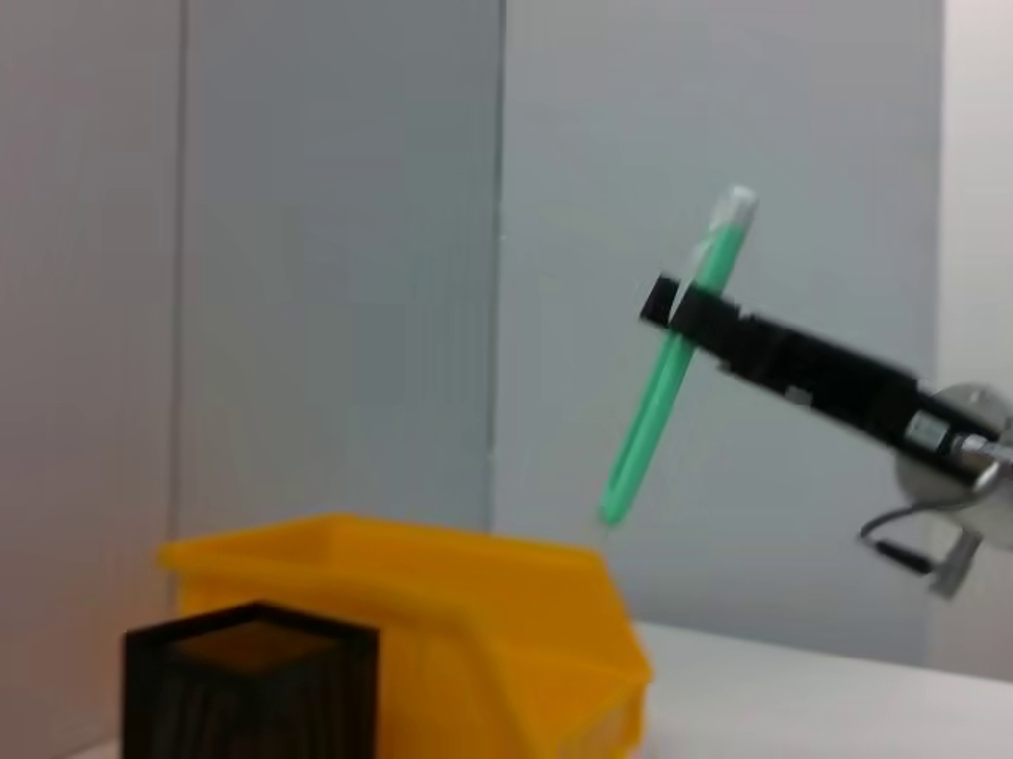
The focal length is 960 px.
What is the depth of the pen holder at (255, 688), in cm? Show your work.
True size: about 9.6 cm
Opposite edges: (122, 681), (377, 681)
Apparent size = 377 - 122 = 255 px
Depth = focal length * true size / apparent size = 960 * 9.6 / 255 = 36.1 cm
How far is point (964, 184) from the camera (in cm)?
210.7
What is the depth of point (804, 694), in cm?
67.5
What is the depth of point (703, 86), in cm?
90.1
